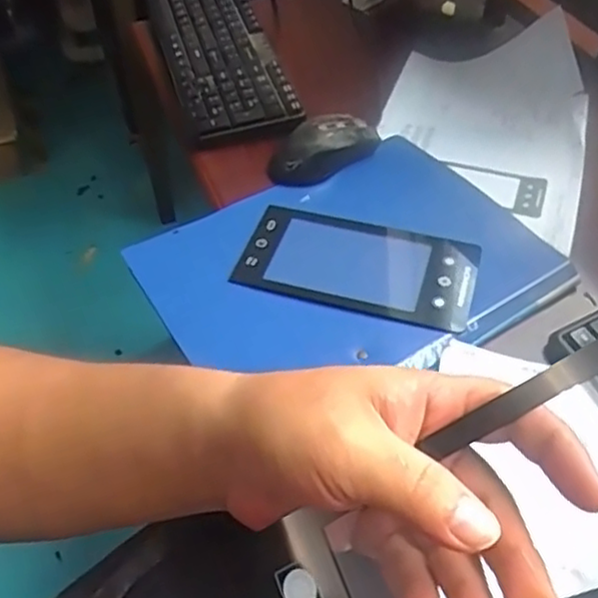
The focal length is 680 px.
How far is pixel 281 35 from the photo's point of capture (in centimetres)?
87.0

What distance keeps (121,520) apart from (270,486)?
0.334ft

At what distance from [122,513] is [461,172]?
1.539 ft

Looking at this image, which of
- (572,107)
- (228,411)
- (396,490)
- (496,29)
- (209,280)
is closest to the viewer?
(396,490)

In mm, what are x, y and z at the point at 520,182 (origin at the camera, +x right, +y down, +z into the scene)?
(208, -109, 638)

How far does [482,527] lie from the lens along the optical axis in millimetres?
239

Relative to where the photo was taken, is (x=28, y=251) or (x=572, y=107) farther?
(x=28, y=251)

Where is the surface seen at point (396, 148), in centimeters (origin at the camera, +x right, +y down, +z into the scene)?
(9.7, -15.1, 67.8)

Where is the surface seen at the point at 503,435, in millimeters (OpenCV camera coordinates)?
(75, 49, 256)

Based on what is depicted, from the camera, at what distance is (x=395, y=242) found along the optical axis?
0.600 metres

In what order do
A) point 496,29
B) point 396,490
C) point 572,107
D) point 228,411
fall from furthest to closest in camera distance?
point 496,29 > point 572,107 > point 228,411 > point 396,490

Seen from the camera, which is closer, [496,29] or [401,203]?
[401,203]

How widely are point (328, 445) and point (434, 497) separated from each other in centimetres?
3.9

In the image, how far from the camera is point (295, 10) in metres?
0.865

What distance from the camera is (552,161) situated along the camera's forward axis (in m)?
0.644

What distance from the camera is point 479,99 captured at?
72.1 cm

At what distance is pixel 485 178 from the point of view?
0.650 meters

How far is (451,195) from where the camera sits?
640mm

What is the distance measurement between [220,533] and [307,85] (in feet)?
1.915

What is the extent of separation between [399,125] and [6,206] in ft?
3.804

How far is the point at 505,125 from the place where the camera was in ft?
2.251

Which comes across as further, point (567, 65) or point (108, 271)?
point (108, 271)

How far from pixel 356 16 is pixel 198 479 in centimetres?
76.5
